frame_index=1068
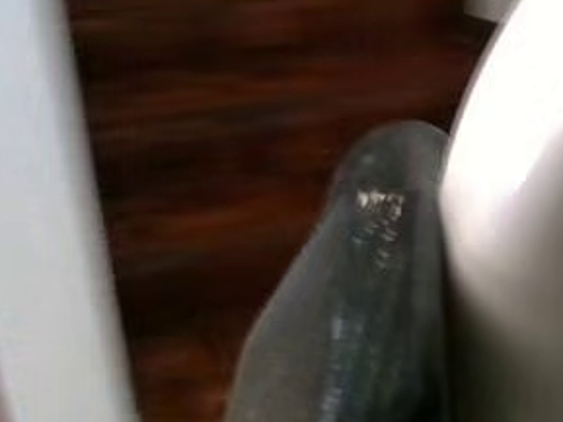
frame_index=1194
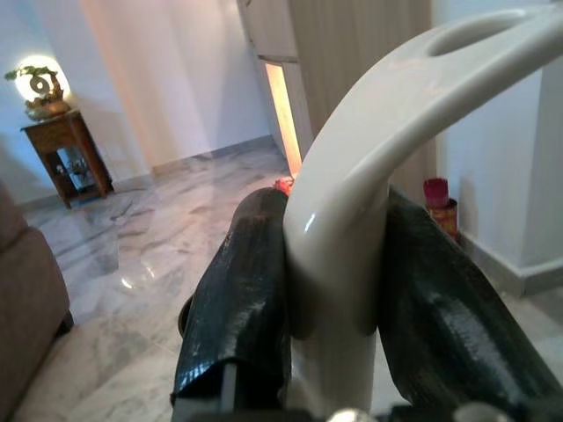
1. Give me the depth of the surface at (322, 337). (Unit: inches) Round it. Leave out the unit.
3
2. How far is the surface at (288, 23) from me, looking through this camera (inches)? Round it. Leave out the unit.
43
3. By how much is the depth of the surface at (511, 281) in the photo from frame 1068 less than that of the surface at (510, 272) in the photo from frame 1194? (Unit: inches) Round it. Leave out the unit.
39
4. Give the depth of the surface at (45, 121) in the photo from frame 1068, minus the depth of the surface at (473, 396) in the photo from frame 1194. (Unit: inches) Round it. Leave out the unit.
34
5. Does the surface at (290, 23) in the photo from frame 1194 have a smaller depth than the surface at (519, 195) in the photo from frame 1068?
no
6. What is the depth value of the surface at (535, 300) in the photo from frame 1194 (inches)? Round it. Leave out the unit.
41
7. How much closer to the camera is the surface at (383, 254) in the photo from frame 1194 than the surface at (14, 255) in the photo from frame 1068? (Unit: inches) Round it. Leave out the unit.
37
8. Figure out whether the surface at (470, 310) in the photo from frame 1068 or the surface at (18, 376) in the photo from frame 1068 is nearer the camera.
surface at (470, 310) in the photo from frame 1068
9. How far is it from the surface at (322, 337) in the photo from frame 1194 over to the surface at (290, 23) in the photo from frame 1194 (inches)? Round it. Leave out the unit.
45
